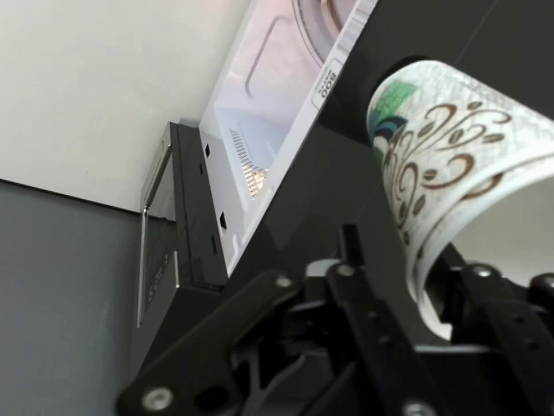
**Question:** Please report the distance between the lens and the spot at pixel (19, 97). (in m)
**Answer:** 0.479

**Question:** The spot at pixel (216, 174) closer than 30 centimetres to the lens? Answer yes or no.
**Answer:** no

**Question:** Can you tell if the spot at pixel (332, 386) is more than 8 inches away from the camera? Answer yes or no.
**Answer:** no

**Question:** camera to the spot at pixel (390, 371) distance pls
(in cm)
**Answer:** 7.7

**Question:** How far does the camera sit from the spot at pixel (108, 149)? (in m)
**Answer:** 0.530

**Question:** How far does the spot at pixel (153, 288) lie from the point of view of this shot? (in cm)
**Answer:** 34.8

